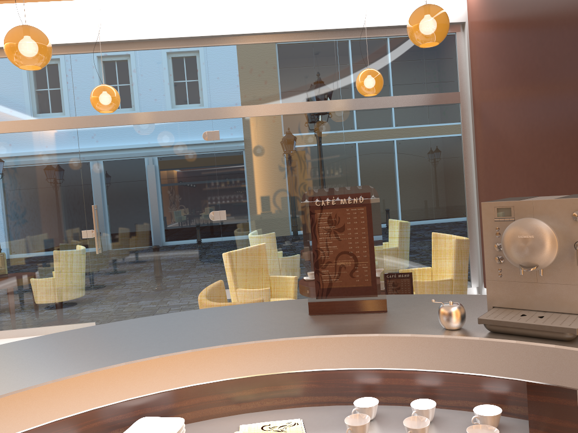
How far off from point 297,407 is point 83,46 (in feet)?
19.0

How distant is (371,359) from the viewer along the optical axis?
1390mm

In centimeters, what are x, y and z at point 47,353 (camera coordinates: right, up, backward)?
(-70, -40, -145)

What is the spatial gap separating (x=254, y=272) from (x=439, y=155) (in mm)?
2988

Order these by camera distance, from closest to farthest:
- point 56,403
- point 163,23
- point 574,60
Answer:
point 56,403
point 574,60
point 163,23

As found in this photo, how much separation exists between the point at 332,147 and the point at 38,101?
3.64 metres

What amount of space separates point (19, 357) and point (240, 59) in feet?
17.6

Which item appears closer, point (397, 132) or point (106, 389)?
point (106, 389)

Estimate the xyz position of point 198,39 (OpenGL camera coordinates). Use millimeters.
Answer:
(-1116, 2187, -6166)

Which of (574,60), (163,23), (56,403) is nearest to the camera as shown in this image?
(56,403)

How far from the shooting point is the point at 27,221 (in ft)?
20.1

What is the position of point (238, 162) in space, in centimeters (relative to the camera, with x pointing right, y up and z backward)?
(-63, 68, -627)

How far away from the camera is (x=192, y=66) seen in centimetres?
618

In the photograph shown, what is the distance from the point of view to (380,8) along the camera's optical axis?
20.5ft

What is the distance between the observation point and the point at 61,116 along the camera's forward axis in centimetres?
609

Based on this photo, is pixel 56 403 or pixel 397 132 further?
pixel 397 132

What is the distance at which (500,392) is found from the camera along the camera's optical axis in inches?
56.7

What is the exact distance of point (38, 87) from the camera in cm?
606

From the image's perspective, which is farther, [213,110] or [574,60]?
[213,110]

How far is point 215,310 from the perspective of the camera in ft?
6.03

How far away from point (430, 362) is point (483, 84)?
548 centimetres

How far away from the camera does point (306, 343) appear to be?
4.63 ft

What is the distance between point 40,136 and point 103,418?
216 inches
